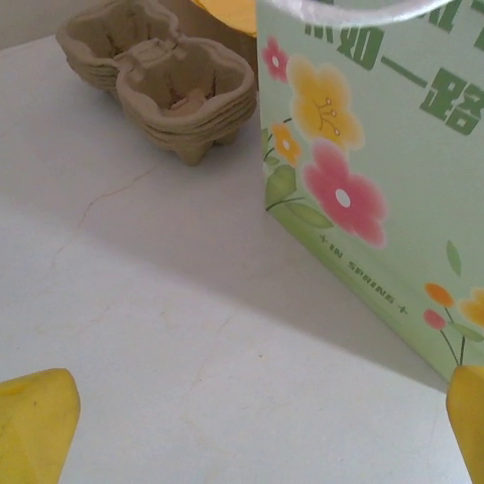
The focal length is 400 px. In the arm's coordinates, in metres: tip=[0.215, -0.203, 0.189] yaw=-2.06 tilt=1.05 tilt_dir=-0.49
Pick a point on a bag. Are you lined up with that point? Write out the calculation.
Bag: pixel (420, 140)
Going straight down, the gripper lands at: (260, 464)
Offset right in the image ≈ 0.065 m
Offset up in the image ≈ 0.099 m
Image right, in the arm's axes = (cos(yaw), sin(yaw)) = (cos(-2.06), sin(-2.06)) = (-0.470, -0.883)
Image up, in the arm's axes = (-sin(yaw), cos(yaw)) = (0.883, -0.470)
Move = offset right × image right + offset up × image up = 0.065 × (-0.470, -0.883) + 0.099 × (0.883, -0.470) = (0.057, -0.104) m
Goal = tip + move = (0.215, -0.203) + (0.057, -0.104) = (0.272, -0.307) m
Distance to move = √(0.057² + (-0.104)²) = 0.119 m
Lined up (within 0.02 m)? 0.119 ≥ 0.02, so no
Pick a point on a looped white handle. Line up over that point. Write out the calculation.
Looped white handle: pixel (385, 17)
Going straight down, the gripper lands at: (260, 464)
Offset right in the image ≈ 0.024 m
Offset up in the image ≈ 0.053 m
Image right, in the arm's axes = (cos(yaw), sin(yaw)) = (cos(-2.06), sin(-2.06)) = (-0.470, -0.883)
Image up, in the arm's axes = (-sin(yaw), cos(yaw)) = (0.883, -0.470)
Move = offset right × image right + offset up × image up = 0.024 × (-0.470, -0.883) + 0.053 × (0.883, -0.470) = (0.036, -0.046) m
Goal = tip + move = (0.215, -0.203) + (0.036, -0.046) = (0.251, -0.249) m
Distance to move = √(0.036² + (-0.046)²) = 0.058 m
Lined up before moving (within 0.02 m)? 0.058 ≥ 0.02, so no
